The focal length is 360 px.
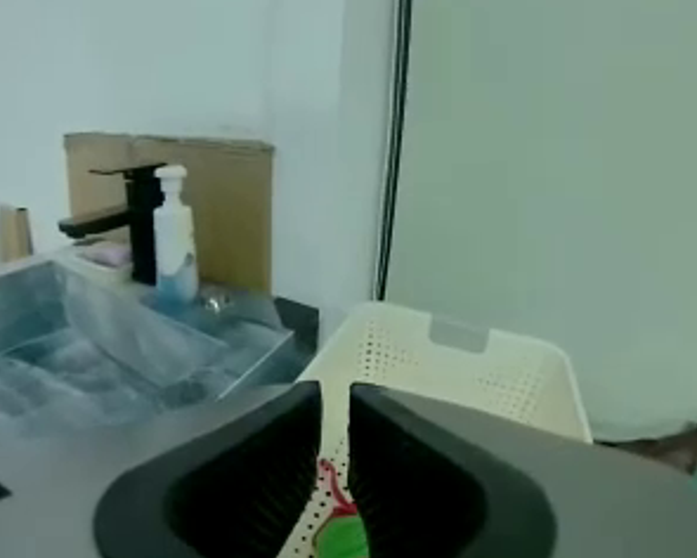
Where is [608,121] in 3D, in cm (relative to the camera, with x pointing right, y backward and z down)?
(41.1, -44.5, -22.6)

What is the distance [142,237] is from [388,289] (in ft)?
1.45

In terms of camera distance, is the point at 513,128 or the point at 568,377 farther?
the point at 513,128

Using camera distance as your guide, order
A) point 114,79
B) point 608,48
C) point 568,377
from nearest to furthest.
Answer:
point 568,377 < point 608,48 < point 114,79

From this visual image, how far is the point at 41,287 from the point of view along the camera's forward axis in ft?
1.64

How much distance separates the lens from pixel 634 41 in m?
0.38

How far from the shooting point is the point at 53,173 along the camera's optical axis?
2.399 feet

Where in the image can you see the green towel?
[339,549]

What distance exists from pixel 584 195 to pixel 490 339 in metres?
0.30

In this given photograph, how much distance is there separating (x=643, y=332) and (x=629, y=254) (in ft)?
0.51

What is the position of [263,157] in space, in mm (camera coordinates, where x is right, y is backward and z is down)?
(-114, -440, -159)

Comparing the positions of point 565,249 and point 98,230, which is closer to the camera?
point 98,230

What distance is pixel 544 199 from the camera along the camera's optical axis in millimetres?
529

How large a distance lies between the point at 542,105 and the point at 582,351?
44.3 cm

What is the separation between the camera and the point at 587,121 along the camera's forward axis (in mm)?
458

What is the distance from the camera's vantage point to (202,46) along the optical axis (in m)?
0.46

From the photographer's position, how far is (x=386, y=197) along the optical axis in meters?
0.62

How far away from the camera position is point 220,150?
464 mm
